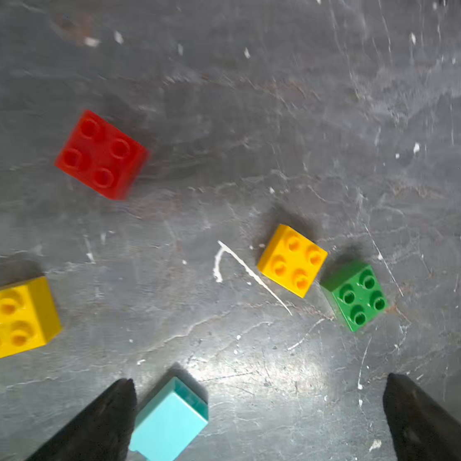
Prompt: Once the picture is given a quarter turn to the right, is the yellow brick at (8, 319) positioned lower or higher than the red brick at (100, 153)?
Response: Higher

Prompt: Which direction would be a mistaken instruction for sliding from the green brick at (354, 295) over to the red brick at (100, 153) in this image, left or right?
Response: Right

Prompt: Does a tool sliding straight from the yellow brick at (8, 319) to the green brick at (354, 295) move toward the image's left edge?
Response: No

